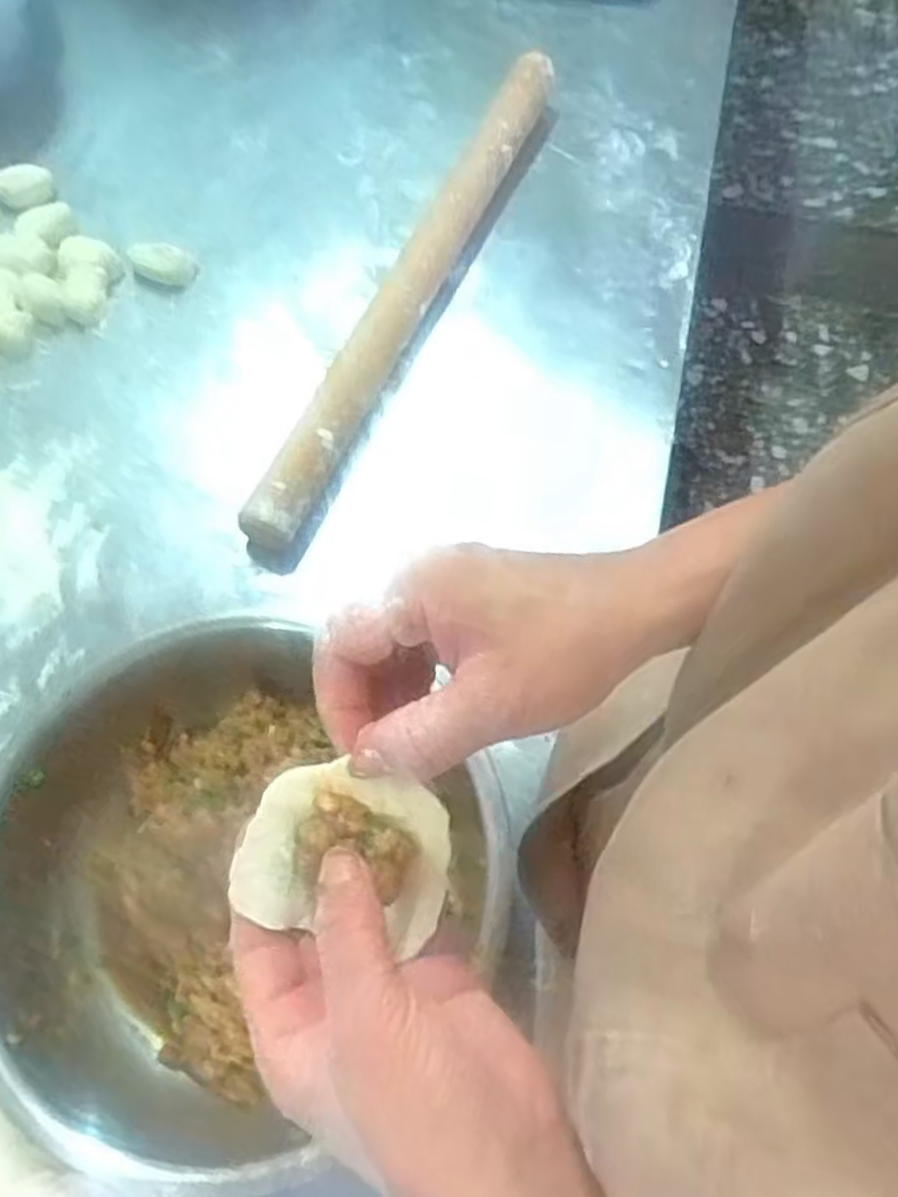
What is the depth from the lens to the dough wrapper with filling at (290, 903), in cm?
29.2
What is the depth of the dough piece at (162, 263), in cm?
68.3
